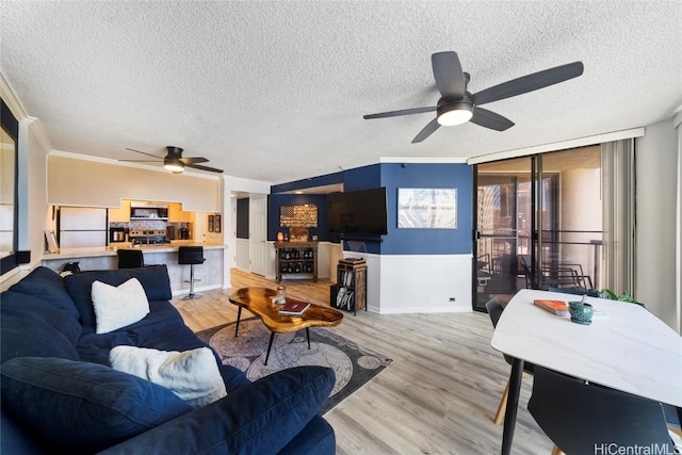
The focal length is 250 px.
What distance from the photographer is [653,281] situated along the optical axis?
266cm

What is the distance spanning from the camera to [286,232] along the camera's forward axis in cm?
638

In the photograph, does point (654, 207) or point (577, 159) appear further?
point (577, 159)

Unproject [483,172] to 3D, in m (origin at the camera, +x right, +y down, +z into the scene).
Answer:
(2.26, -0.88, 3.99)

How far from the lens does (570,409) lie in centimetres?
104

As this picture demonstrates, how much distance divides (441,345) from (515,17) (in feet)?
9.47

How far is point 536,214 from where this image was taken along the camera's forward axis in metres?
3.55

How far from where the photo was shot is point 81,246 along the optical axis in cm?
452

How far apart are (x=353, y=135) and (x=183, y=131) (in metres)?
1.95

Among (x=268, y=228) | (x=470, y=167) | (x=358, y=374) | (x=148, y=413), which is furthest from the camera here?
(x=268, y=228)

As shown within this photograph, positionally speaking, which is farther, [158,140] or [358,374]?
[158,140]

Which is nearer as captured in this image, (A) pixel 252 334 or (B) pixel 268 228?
(A) pixel 252 334

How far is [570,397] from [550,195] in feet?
11.0

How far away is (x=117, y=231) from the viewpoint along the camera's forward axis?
5312 millimetres

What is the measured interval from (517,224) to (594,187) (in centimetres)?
93

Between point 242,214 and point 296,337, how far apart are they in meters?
5.09

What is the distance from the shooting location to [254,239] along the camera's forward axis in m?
6.78

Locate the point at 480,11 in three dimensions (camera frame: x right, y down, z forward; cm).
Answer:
(70, -109, 127)

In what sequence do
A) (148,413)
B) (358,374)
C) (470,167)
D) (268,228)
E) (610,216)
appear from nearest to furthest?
(148,413) < (358,374) < (610,216) < (470,167) < (268,228)

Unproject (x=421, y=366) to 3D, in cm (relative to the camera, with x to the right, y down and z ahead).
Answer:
(78, 134, 243)

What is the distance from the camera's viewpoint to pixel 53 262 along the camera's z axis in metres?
3.61

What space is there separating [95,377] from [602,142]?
15.1 feet

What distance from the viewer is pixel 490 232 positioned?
398 centimetres
